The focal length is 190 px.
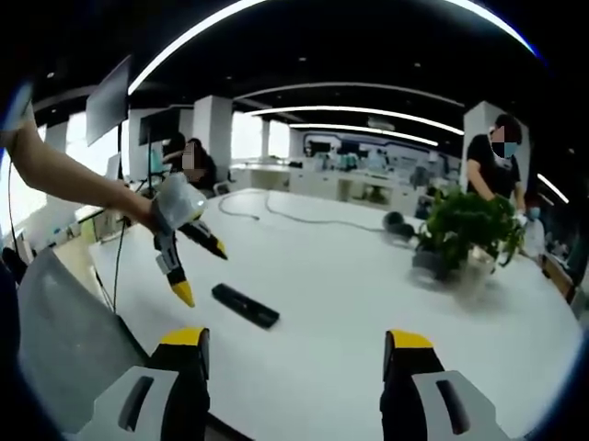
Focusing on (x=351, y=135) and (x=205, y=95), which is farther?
(x=351, y=135)

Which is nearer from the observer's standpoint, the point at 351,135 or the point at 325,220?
the point at 325,220

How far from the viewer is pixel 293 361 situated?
244 millimetres

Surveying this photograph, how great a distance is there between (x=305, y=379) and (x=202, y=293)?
26.8cm

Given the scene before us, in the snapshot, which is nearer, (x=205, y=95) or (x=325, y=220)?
(x=325, y=220)

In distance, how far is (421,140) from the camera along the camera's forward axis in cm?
345.5

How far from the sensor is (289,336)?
0.289 metres

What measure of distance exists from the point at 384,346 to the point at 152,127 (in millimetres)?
2095

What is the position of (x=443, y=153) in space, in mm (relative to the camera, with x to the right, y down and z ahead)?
(3439, -1891, 3249)

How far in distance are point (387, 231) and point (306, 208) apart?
436mm

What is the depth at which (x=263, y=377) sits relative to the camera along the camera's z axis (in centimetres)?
21.6

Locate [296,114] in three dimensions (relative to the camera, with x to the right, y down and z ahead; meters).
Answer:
(0.041, -3.114, 4.313)

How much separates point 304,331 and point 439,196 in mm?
569

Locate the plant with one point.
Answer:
(465, 230)

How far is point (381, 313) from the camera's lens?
0.338 metres

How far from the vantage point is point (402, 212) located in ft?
7.970

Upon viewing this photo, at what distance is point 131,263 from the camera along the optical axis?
0.412m

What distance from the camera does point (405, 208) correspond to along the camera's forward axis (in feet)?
7.830
